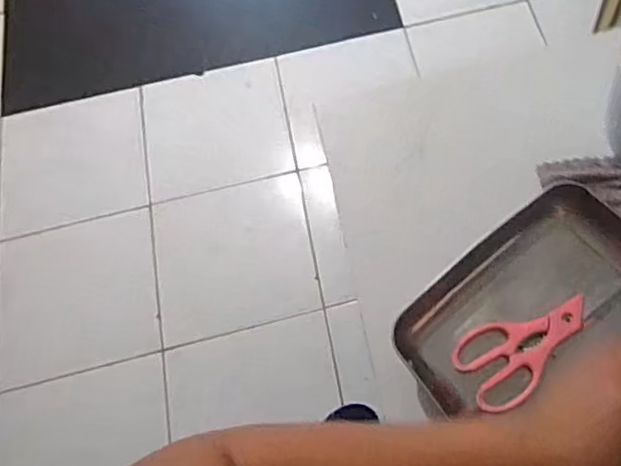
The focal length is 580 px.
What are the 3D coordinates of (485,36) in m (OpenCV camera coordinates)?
(0.529, -0.592, 1.653)

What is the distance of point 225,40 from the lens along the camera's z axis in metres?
2.045

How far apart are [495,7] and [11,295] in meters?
1.516

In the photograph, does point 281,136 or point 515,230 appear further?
point 281,136

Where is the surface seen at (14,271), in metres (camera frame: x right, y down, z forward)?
(-0.697, 0.090, 1.658)

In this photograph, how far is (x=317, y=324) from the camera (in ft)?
4.742

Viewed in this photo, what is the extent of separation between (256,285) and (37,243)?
571 millimetres

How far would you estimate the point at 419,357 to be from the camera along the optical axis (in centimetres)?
54.1

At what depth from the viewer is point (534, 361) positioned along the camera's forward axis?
527 millimetres

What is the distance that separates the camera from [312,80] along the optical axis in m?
1.740

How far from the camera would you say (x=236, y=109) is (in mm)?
1776

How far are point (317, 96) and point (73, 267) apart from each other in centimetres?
78.5

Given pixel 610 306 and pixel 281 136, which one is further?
pixel 281 136

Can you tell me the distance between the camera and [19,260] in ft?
5.532

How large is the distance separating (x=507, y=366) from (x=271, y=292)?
1028 millimetres

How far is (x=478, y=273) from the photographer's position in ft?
1.858

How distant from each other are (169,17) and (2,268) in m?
0.975

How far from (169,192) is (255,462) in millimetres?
1395

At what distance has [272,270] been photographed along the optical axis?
60.38 inches

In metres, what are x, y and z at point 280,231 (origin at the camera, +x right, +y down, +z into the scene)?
(-0.057, -0.007, 1.541)
